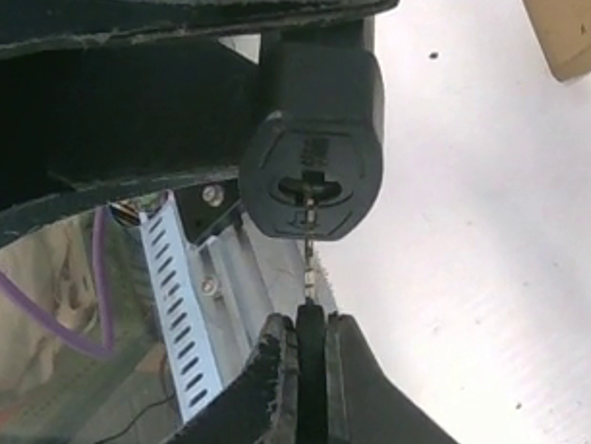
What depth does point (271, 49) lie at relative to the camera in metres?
0.14

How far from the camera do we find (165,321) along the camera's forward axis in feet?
1.58

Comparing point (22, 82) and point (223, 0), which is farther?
point (22, 82)

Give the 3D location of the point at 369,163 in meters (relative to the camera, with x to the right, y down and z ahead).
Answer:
(0.014, -0.011, 0.146)

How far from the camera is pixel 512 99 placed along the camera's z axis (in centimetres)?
34.8

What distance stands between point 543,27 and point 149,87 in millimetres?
206

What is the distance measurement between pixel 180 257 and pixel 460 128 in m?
0.21

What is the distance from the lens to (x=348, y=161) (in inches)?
5.72

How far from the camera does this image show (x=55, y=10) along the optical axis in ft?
0.42

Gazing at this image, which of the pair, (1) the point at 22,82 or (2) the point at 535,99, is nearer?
(1) the point at 22,82

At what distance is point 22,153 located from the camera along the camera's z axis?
18.7 cm

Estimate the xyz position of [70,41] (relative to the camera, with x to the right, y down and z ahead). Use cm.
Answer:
(-3.9, -3.2, 13.4)

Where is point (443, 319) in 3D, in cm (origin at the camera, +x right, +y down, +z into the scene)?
(6.7, 4.5, 34.0)

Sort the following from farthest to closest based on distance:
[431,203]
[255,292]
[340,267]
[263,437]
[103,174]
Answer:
[255,292]
[340,267]
[431,203]
[103,174]
[263,437]

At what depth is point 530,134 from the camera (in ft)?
1.10

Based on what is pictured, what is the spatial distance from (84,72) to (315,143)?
85 mm

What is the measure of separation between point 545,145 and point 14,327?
674mm

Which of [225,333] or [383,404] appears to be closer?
[383,404]

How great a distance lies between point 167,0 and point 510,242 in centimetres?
23.4

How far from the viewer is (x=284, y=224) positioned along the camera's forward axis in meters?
0.17

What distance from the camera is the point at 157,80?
0.20 m

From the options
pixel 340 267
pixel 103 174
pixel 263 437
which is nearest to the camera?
pixel 263 437

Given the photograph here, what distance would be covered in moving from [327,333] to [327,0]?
0.06 metres
